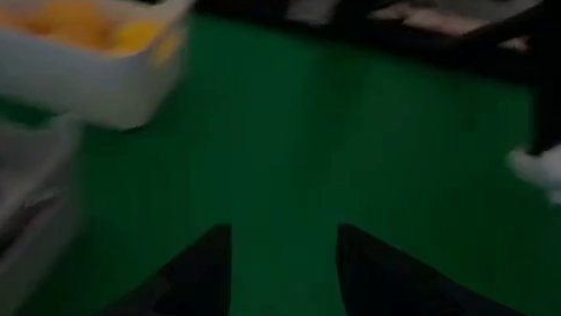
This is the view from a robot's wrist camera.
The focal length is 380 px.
Operator: how much further is the spot at (421, 61) than the spot at (204, 126) from the cam
Robot: 15.2 cm
Operator: Estimate the distance from the camera to the spot at (98, 25).
Robot: 37.2 cm
Operator: From the camera, how far is the spot at (476, 91)?
Robot: 47.9 cm
Operator: checking depth order, the spot at (509, 90) or the spot at (558, 236) nearer the camera?
Robot: the spot at (558, 236)
Operator: How far away from the viewer does the spot at (383, 204) sit?
Robot: 32.7 cm
